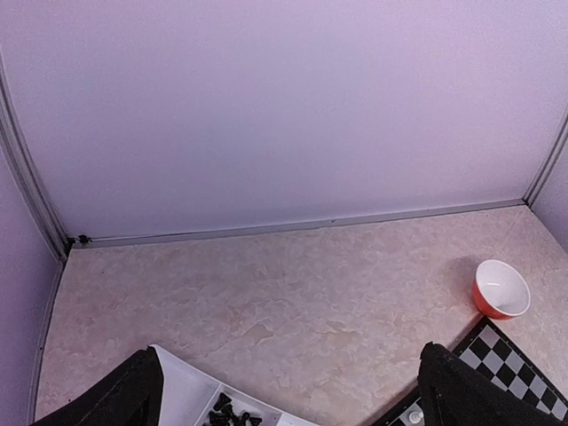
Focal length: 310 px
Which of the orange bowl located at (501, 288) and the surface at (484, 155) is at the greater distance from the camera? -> It's the surface at (484, 155).
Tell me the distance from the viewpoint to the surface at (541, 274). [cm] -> The camera is 51 cm from the surface at (541, 274).
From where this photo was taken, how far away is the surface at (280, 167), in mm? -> The camera is 513 mm from the surface at (280, 167).
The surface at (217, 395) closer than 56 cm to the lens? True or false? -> true
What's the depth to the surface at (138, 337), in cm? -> The depth is 39 cm.
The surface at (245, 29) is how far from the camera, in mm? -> I'd say 357 mm.
